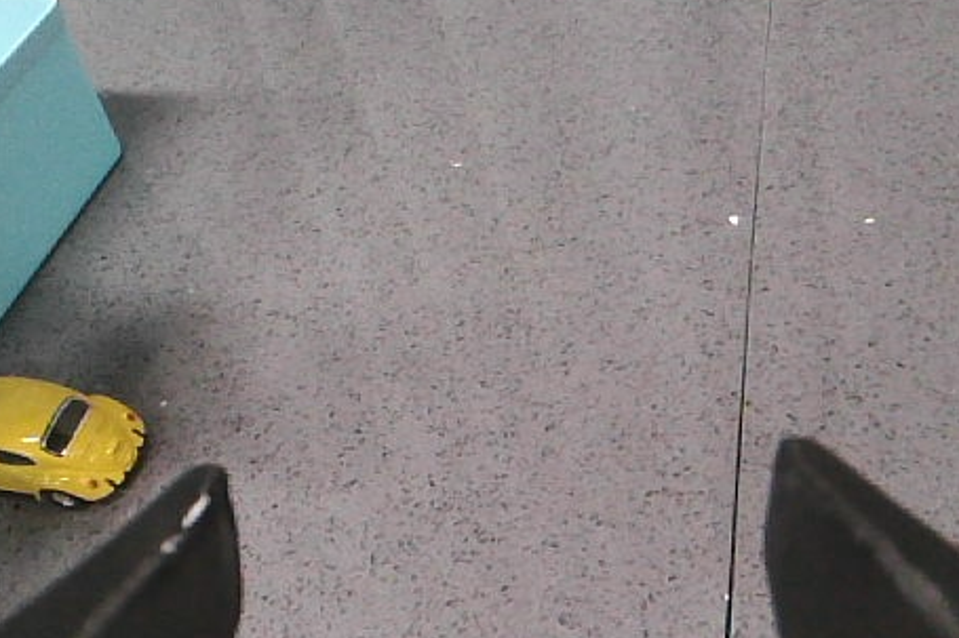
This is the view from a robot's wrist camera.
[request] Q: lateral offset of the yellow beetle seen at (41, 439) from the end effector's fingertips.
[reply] 0.186 m to the left
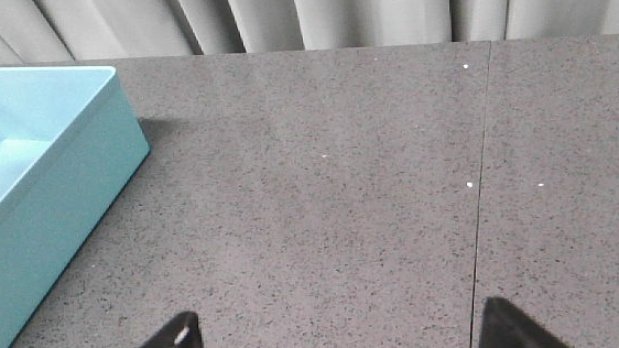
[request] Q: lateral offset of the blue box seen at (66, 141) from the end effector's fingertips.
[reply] 0.241 m to the left
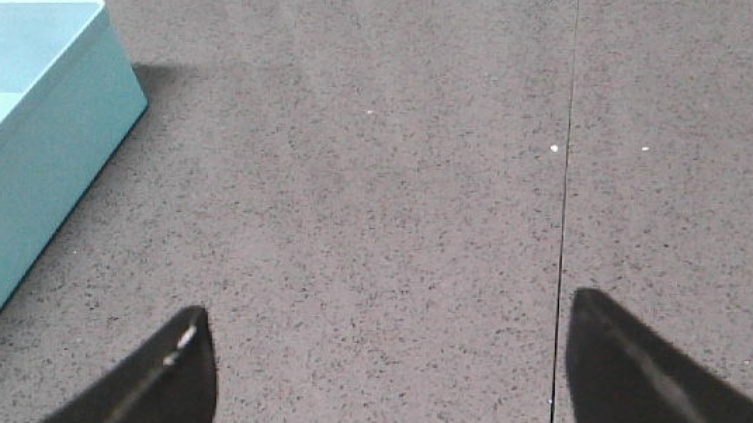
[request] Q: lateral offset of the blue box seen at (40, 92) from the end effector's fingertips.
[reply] 0.241 m to the left
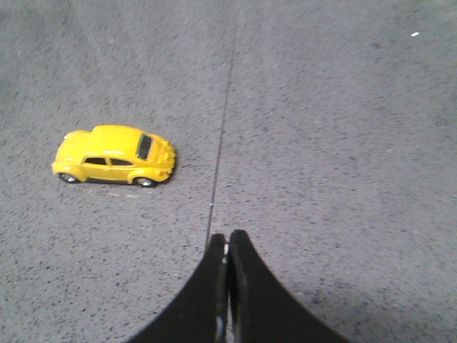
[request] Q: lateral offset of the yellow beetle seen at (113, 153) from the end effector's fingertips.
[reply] 0.098 m to the left
